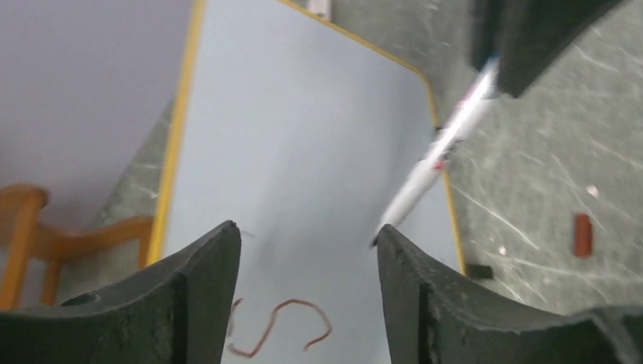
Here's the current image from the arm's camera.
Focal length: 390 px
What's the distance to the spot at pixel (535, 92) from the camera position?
Approx. 451 mm
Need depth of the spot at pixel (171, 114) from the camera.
Approx. 670 mm
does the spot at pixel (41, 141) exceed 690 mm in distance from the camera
No
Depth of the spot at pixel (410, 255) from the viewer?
Approx. 106 mm
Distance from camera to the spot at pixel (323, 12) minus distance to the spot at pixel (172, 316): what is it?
Approx. 523 mm
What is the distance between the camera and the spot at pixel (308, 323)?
Approx. 263 mm
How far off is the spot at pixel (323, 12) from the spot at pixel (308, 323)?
Approx. 496 mm
